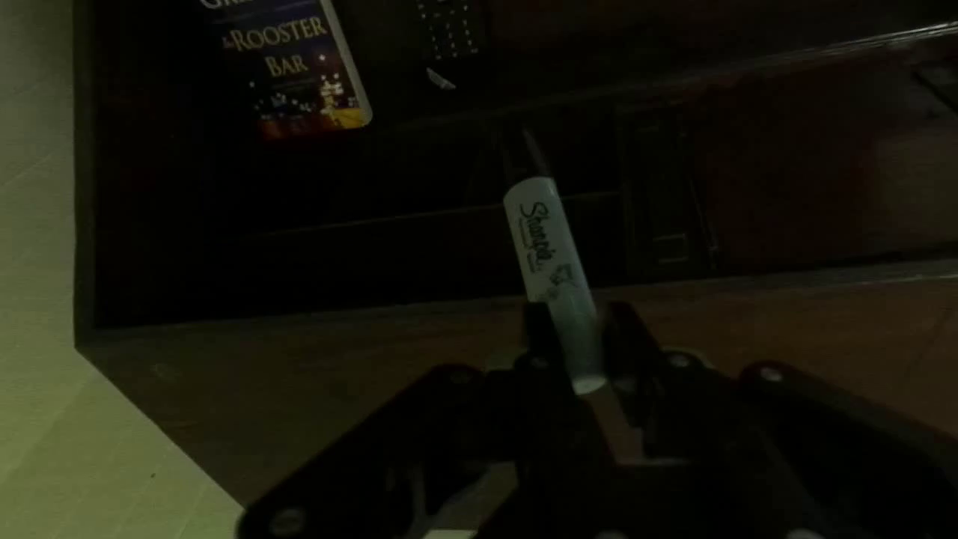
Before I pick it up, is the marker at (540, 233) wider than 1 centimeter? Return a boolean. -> True
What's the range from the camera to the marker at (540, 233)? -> ~0.194 meters
